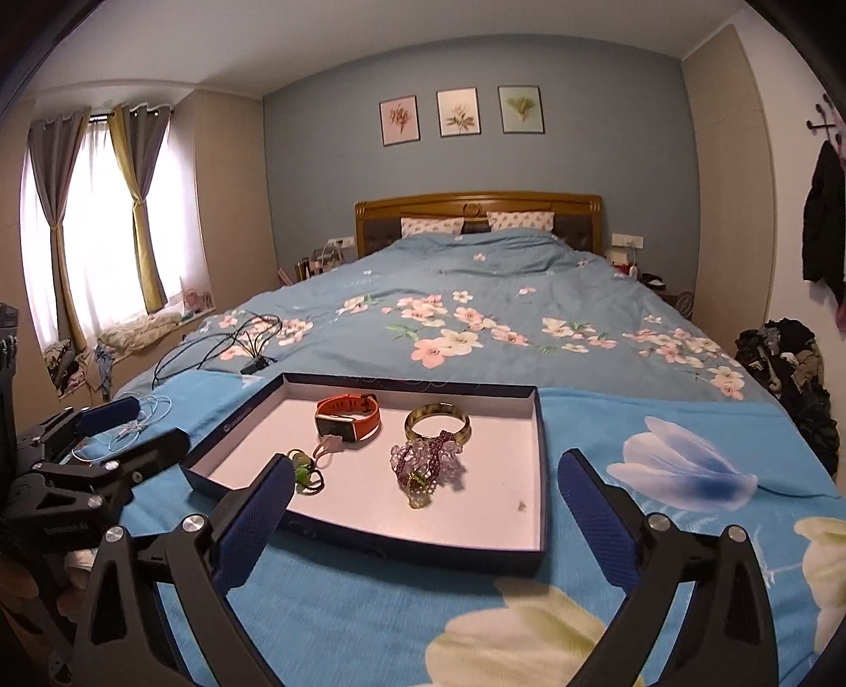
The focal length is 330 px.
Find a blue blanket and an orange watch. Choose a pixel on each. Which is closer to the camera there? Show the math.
Blue blanket: at (327, 614), depth: about 14.5 cm
Orange watch: at (330, 420), depth: about 29.0 cm
Depths: 14.5 < 29.0
Answer: blue blanket
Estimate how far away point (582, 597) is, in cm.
13.8
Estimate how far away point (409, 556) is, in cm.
17.2
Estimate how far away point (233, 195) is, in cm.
206.5
